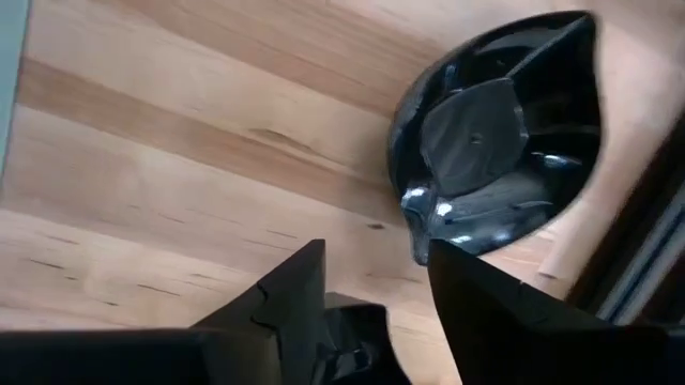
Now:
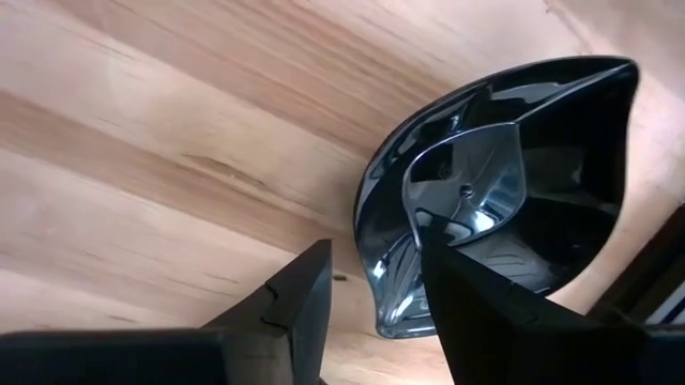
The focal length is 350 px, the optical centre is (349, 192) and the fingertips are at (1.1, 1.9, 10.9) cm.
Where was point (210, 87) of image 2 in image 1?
[268, 74]
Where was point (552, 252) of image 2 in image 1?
[554, 175]
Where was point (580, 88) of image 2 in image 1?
[555, 42]
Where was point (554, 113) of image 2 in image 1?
[540, 65]
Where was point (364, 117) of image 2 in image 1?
[387, 87]
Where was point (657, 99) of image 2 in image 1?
[622, 46]
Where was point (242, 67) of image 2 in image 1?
[291, 56]
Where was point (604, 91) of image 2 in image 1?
[575, 44]
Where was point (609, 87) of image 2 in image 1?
[577, 38]
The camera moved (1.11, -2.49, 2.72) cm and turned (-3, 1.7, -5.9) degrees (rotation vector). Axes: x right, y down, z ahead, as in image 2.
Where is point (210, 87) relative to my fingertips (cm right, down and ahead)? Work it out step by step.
Match in image 1: (268, 74)
Lens distortion: small
Without the rotation = (268, 74) rotated by (3, -1.7, 5.9) degrees = (269, 44)
Parallax in x = 269 − 210 = 59 px
Pixels from centre = 269 − 349 = -80 px
Depth = (focal length × move right − pixels from centre × move ahead) / parallax = (350 × 1.11 − (-80) × 2.72) / 59 = (388.5 − (-217.6)) / 59 = 606.1 / 59 = 10.3 cm
Right of the camera = (x − centre x) × depth / focal length = (210 − 349) × 10.3 / 350 = -4.1 cm
Down from the camera = (y − centre y) × depth / focal length = (87 − 192) × 10.3 / 350 = -3.1 cm
Offset = (right, down, depth) − fingertips = (-4.1, -3.1, 10.3) − (1.1, 1.9, 10.9) = (-5.2, -5.0, -0.6) cm
Between the fingers? no
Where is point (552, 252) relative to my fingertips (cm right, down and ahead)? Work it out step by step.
Match in image 1: (554, 175)
Lens distortion: small
Without the rotation = (554, 175) rotated by (3, -1.7, 5.9) degrees = (542, 177)
Parallax in y = 177 − 252 = -75 px
Pixels from centre = 177 − 192 = -15 px
Depth = (focal length × move down − pixels from centre × move ahead) / parallax = (350 × (-2.49) − (-15) × 2.72) / (-75) = (-871.5 − (-40.8)) / (-75) = -830.7 / (-75) = 11.1 cm
Right of the camera = (x − centre x) × depth / focal length = (552 − 349) × 11.1 / 350 = 6.4 cm
Down from the camera = (y − centre y) × depth / focal length = (252 − 192) × 11.1 / 350 = 1.9 cm
Offset = (right, down, depth) − fingertips = (6.4, 1.9, 11.1) − (1.1, 1.9, 10.9) = (5.3, 0.0, 0.2) cm
Between the fingers? no
